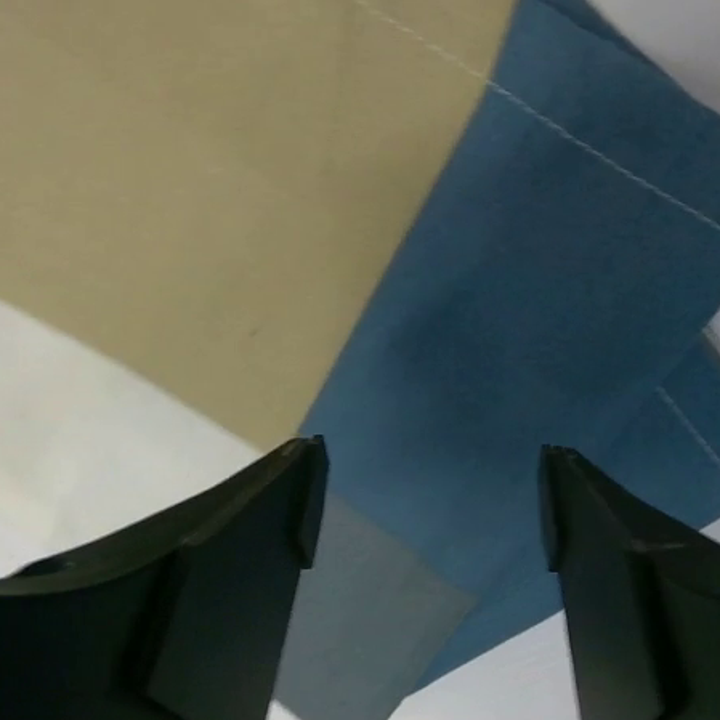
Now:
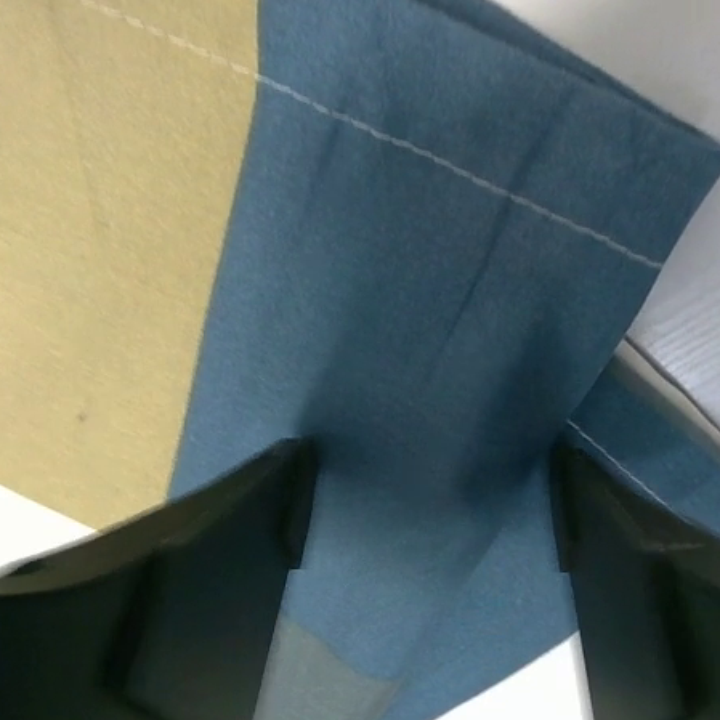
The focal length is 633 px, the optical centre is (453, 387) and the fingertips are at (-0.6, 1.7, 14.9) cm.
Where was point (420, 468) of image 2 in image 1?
[541, 402]
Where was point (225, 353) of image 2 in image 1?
[398, 289]
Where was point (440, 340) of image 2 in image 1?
[578, 297]
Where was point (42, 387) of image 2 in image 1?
[225, 302]
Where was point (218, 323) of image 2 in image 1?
[400, 263]
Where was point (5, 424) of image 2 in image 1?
[182, 331]
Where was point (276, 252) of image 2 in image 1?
[464, 211]
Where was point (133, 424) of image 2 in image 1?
[298, 343]
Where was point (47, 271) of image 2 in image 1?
[268, 204]
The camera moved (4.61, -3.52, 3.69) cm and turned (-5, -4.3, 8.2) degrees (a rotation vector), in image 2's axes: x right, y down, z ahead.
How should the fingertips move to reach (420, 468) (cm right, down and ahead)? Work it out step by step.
Same point in image 1: (541, 402)
Lens distortion: small
Corrected for the turn = (541, 402) rotated by (5, 4.3, -8.2) degrees = (587, 330)
Parallax in x = 587 - 420 = 167 px
Pixels from centre = 587 - 453 = 134 px
Depth = (focal length * move right - pixels from centre * move ahead) / parallax = (633 * 4.61 - 134 * 3.69) / 167 = (2918.13 - 494.46) / 167 = 2423.67 / 167 = 14.5 cm
Right of the camera = (x - centre x) * depth / focal length = (420 - 453) * 14.5 / 633 = -0.8 cm
Down from the camera = (y - centre y) * depth / focal length = (468 - 387) * 14.5 / 633 = 1.9 cm
From the fingertips = (right, down, depth) - fingertips = (-0.8, 1.9, 14.5) - (-0.6, 1.7, 14.9) = (-0.2, 0.2, -0.4) cm
Between the fingers? yes
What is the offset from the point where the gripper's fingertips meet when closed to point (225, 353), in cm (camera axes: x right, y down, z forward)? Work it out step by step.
Same point in image 1: (398, 289)
Lens distortion: small
Corrected for the turn = (398, 289) rotated by (5, 4.3, -8.2) degrees = (427, 238)
Parallax in x = 427 - 225 = 202 px
Pixels from centre = 427 - 453 = -26 px
Depth = (focal length * move right - pixels from centre * move ahead) / parallax = (633 * 4.61 - (-26) * 3.69) / 202 = (2918.13 - (-95.94)) / 202 = 3014.07 / 202 = 14.9 cm
Right of the camera = (x - centre x) * depth / focal length = (225 - 453) * 14.9 / 633 = -5.4 cm
Down from the camera = (y - centre y) * depth / focal length = (353 - 387) * 14.9 / 633 = -0.8 cm
From the fingertips = (right, down, depth) - fingertips = (-5.4, -0.8, 14.9) - (-0.6, 1.7, 14.9) = (-4.8, -2.5, 0.0) cm
Between the fingers? no
